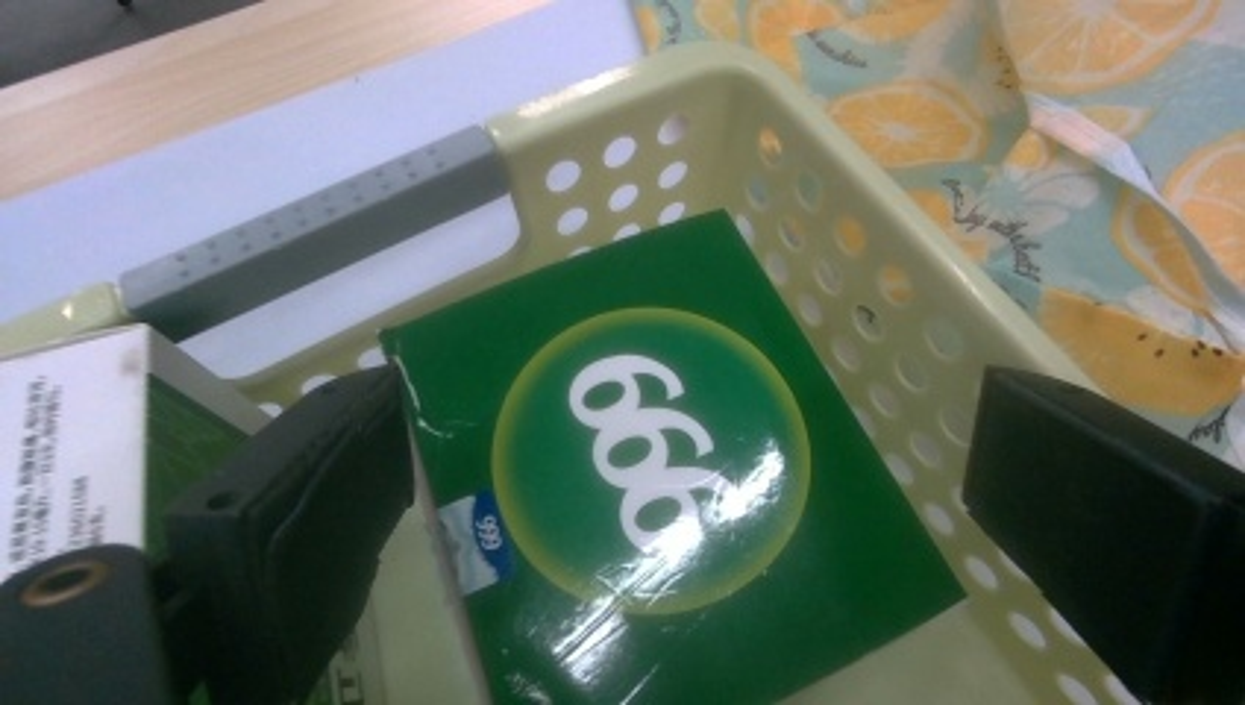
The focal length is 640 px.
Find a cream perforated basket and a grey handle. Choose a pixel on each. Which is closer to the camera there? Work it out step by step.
Cream perforated basket: at (735, 89), depth ≈ 15.1 cm
Grey handle: at (324, 239), depth ≈ 13.1 cm
Depths: 13.1 < 15.1
Closer: grey handle
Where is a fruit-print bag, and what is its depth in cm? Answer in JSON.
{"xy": [1117, 192], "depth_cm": 15.3}
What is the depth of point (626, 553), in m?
0.101
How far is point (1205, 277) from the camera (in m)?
0.137
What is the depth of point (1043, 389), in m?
0.080
